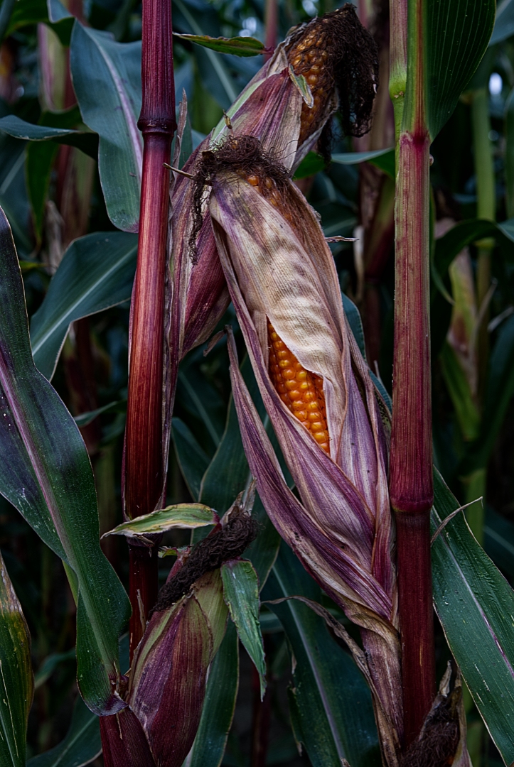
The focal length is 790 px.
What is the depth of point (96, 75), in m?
0.507
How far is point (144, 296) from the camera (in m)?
0.359
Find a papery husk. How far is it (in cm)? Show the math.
Pixel: (356, 430)
Edge pixels: (227, 168), (393, 761)
Span in pixels = sqrt((393 - 227)^2 + (761 - 168)^2) = 616 px
Real span ≈ 27.7 cm
Distance from the camera = focal length * real span / span in pixels = 790 * 27.7 / 616 = 35.5 cm
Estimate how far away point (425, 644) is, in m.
0.339
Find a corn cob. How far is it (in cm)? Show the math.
Pixel: (284, 362)
Edge pixels: (259, 175), (325, 452)
Span in pixels = sqrt((325 - 259)^2 + (452 - 175)^2) = 285 px
Real span ≈ 13.2 cm
Distance from the camera = focal length * real span / span in pixels = 790 * 13.2 / 285 = 36.6 cm
